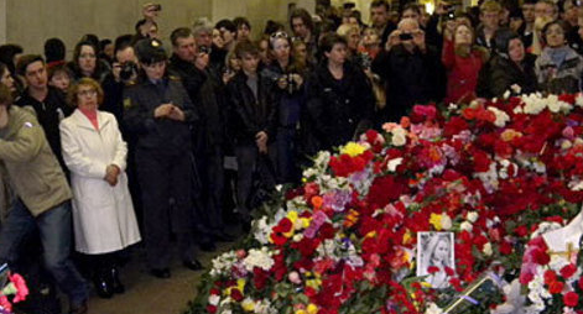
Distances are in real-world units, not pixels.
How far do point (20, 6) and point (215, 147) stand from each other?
12.1ft

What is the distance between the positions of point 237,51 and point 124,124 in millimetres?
1641

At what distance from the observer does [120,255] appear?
8.10 m

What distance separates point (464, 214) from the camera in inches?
195

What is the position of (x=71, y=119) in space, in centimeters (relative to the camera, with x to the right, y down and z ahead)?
(-134, -23, 719)

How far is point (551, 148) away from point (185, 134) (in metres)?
3.14

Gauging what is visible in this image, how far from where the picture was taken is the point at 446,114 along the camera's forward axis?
19.8 feet

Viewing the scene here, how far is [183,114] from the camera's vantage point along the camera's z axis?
7915 millimetres

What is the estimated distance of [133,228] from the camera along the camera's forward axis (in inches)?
292

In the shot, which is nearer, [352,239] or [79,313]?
[352,239]

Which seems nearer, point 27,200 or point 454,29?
point 27,200

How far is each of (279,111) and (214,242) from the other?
3.83 feet

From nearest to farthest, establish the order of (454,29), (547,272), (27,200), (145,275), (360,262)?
(547,272)
(360,262)
(27,200)
(145,275)
(454,29)

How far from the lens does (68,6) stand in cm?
1244

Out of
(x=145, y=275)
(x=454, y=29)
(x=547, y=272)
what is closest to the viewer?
(x=547, y=272)

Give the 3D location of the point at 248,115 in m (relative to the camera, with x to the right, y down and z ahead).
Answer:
(-0.33, -0.32, 9.04)

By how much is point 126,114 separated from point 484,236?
364cm

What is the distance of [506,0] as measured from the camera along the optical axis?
44.4 ft

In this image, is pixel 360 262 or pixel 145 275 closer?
pixel 360 262

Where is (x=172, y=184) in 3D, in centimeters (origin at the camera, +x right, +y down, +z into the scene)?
(-81, 19, 800)

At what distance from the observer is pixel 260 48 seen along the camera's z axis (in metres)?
9.32

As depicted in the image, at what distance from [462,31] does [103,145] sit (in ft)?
11.8

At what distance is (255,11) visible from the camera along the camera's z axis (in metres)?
19.2
